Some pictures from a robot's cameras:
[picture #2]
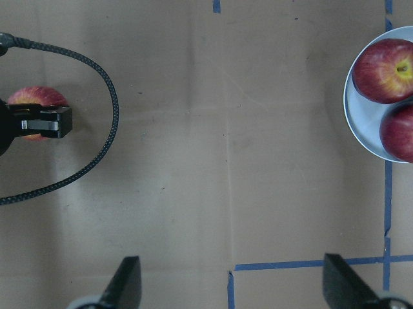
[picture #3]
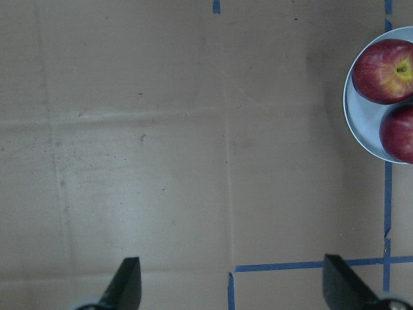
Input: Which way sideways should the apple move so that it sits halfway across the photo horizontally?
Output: Left.
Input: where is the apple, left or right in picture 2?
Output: Right.
